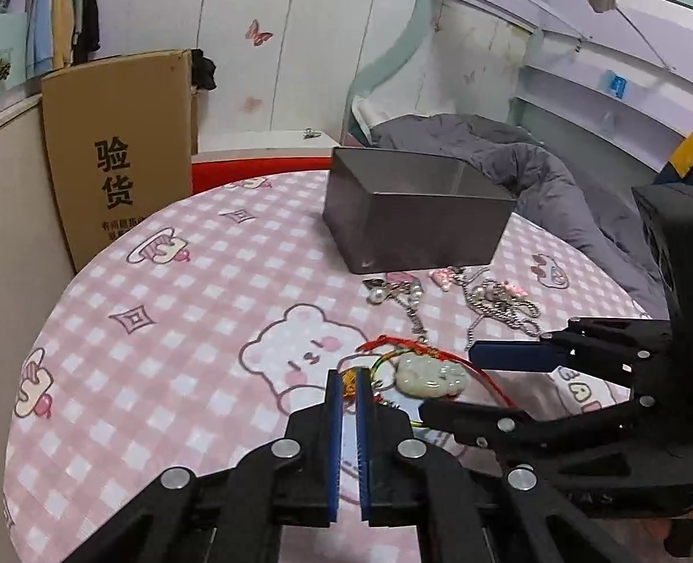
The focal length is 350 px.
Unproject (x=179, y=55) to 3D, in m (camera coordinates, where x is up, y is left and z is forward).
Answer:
(0.585, 0.431, 0.705)

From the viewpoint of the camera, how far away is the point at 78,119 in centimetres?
67.8

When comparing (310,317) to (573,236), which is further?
(573,236)

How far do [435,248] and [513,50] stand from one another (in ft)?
7.30

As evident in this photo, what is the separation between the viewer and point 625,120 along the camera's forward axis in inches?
49.74

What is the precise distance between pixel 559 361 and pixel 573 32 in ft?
7.51

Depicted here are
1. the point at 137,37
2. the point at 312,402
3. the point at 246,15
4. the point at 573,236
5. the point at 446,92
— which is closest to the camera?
the point at 312,402

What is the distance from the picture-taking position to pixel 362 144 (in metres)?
1.57

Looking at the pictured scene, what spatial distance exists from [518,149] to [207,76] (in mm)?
1218

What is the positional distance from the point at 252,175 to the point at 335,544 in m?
1.42

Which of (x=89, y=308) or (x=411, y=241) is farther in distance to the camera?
(x=411, y=241)

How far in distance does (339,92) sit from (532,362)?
1.75 meters

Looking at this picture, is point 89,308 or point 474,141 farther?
point 474,141

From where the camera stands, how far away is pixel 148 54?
753 millimetres

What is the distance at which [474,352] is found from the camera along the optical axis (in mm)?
199

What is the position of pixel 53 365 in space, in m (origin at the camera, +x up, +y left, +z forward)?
(-0.048, 0.174, 0.153)

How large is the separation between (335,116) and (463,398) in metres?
1.76

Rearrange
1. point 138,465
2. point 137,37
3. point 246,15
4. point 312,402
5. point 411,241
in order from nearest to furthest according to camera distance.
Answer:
point 138,465 → point 312,402 → point 411,241 → point 137,37 → point 246,15

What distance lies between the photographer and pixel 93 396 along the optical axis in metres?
0.15

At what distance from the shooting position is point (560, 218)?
0.83m

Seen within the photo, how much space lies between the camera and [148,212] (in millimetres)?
954

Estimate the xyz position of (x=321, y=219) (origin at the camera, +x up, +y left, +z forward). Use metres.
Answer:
(0.057, 0.023, 0.323)

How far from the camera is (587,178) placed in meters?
1.21
